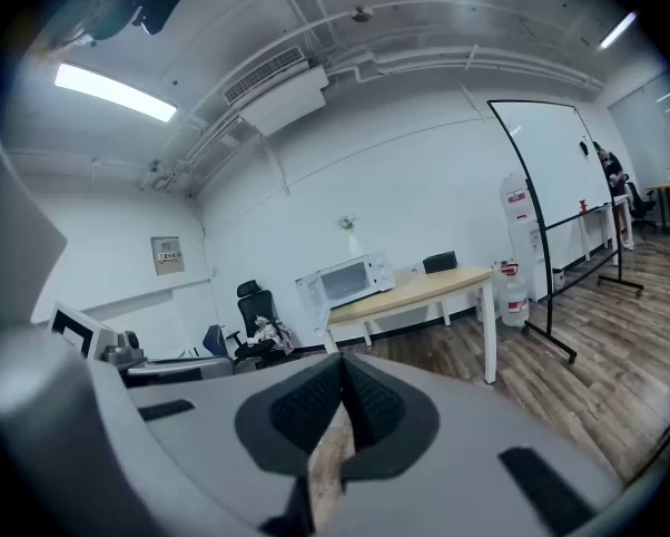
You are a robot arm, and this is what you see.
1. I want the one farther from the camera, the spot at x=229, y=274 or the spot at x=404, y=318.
The spot at x=229, y=274
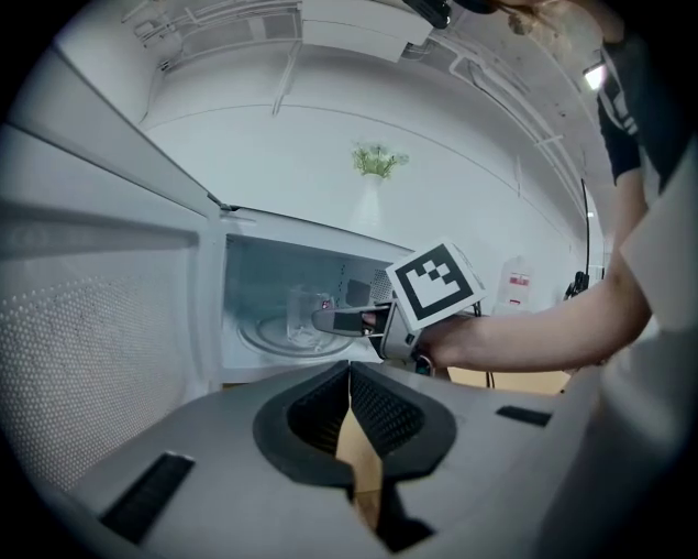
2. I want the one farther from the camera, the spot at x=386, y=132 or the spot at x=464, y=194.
The spot at x=464, y=194
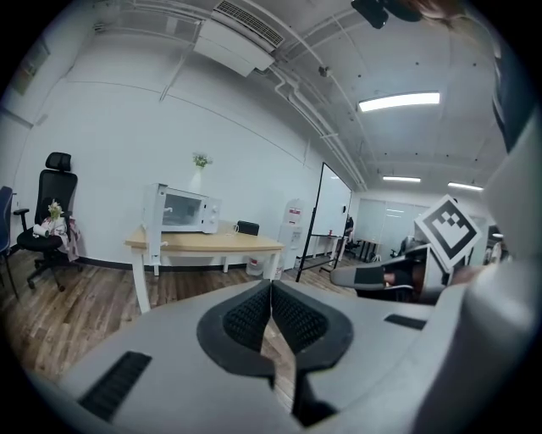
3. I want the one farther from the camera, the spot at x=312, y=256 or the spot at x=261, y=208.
The spot at x=312, y=256
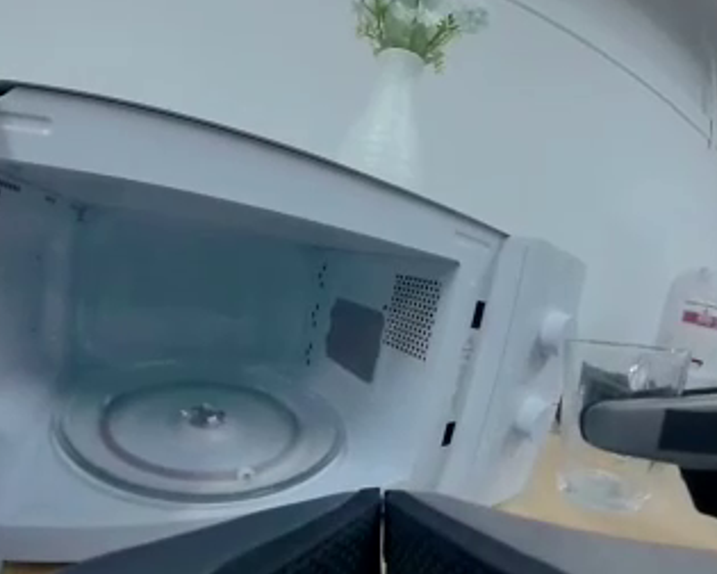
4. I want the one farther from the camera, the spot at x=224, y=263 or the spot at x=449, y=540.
The spot at x=224, y=263
